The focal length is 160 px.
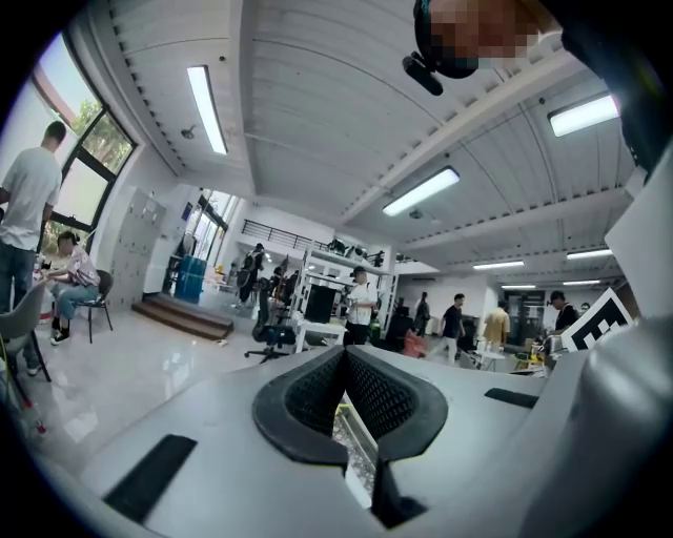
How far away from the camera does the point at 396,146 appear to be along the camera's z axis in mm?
1464

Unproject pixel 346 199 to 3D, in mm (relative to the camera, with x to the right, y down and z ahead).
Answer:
(123, -1256, 2749)

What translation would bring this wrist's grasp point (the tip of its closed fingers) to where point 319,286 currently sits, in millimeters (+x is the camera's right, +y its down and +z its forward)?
(-266, 178, 1865)

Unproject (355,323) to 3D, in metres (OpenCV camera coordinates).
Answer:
(0.244, 0.831, 2.305)

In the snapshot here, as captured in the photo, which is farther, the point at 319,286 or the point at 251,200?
the point at 251,200

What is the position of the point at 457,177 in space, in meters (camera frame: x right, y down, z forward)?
(1.155, -0.892, 1.214)

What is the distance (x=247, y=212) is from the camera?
5.107 meters

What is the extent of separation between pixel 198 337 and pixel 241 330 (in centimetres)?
90.3

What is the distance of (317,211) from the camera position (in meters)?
3.312

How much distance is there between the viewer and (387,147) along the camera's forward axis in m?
1.512

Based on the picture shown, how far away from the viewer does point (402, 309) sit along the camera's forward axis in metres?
2.924

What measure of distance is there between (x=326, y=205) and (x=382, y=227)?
1.358 metres

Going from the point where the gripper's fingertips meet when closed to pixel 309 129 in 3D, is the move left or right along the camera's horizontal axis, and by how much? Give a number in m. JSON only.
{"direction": "left", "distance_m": 0.348}

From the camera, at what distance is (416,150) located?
1379 millimetres

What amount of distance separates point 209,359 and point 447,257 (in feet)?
18.787

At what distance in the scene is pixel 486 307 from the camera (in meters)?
4.073

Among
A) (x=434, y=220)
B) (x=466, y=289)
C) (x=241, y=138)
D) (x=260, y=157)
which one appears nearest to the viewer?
(x=241, y=138)

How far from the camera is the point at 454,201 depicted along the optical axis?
2022mm

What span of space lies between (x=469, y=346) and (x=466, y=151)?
474.5cm

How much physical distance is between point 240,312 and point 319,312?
2168 mm

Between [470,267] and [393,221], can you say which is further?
[470,267]

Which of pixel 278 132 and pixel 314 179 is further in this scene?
pixel 314 179

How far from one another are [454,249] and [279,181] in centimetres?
432.2

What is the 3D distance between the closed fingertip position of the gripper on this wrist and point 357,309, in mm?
2313

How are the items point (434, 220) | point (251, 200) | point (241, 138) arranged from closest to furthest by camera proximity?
point (241, 138) → point (434, 220) → point (251, 200)

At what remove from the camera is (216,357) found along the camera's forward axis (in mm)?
1516

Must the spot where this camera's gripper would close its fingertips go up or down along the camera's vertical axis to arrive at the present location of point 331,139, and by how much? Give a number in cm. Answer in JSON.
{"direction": "up", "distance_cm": 156.1}
